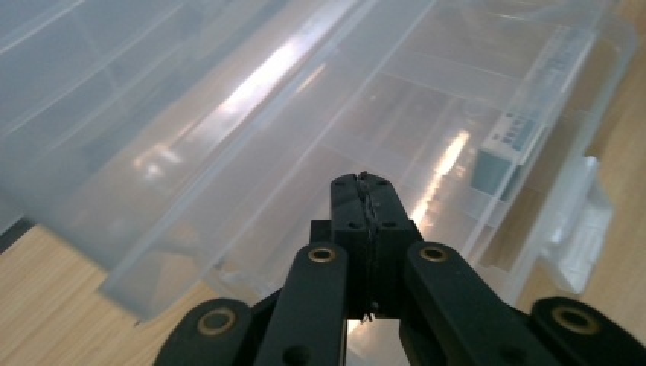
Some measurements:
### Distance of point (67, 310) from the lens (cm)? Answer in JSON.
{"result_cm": 33.6}

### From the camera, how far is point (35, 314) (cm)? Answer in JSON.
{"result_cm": 34.1}

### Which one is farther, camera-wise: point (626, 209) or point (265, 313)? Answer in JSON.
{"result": "point (626, 209)"}

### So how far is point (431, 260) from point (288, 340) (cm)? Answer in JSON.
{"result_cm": 3.6}

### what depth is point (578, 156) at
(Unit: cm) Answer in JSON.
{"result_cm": 19.6}

